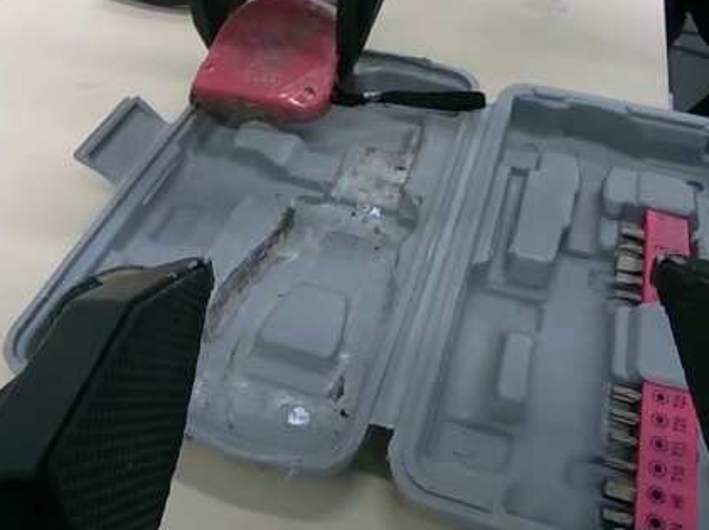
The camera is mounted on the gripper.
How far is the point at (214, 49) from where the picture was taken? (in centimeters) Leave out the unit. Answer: 28.6
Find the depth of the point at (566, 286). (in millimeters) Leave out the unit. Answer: 234
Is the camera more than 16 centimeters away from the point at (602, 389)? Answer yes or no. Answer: Yes.
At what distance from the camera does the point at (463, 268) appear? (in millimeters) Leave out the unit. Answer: 229
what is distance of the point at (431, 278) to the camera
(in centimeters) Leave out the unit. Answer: 23.0
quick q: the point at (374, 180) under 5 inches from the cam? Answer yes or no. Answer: No.
